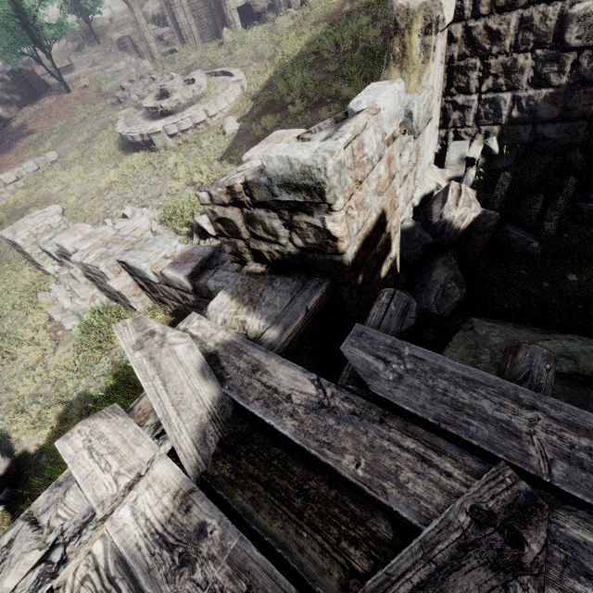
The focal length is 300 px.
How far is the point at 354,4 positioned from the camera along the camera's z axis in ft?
47.4

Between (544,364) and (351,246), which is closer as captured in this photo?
(544,364)

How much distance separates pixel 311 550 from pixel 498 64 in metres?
6.20

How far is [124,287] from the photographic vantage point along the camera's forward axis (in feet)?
20.4

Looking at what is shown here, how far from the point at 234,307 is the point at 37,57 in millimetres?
33174

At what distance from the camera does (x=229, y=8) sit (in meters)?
19.8

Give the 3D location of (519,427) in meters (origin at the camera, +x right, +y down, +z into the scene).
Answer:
(0.98, 0.58, 1.30)

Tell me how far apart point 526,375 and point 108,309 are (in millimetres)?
7973

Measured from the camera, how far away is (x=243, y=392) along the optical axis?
175 cm

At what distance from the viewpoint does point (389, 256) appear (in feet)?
10.5

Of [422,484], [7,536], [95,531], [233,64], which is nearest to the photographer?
[422,484]

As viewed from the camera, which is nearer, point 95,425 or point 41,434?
point 95,425

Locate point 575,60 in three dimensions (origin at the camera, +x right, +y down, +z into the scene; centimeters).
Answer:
(377, -318, 400)

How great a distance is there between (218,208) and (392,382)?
1.89 meters

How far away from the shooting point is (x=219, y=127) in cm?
1170

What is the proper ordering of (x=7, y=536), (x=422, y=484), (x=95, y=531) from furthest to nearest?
(x=7, y=536) → (x=95, y=531) → (x=422, y=484)

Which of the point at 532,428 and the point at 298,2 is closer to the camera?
the point at 532,428

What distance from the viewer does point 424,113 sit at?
4055mm

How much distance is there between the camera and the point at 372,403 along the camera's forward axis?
155 centimetres

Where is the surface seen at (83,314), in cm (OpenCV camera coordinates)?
(-508, 43, 708)

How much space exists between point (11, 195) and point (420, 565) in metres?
20.9

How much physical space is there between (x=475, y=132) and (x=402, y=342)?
520cm

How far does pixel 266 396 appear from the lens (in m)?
1.70
